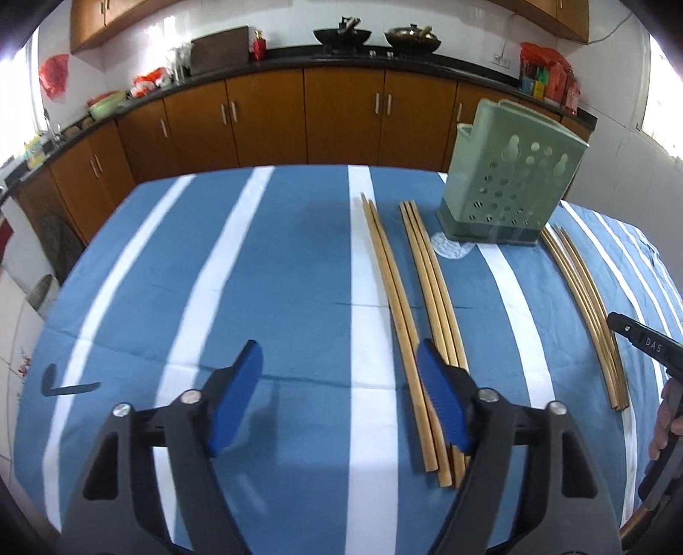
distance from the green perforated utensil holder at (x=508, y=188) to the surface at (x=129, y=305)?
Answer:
36.7 centimeters
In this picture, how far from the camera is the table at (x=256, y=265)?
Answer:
21.8 centimeters
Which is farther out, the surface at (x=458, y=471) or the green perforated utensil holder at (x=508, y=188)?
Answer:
the green perforated utensil holder at (x=508, y=188)
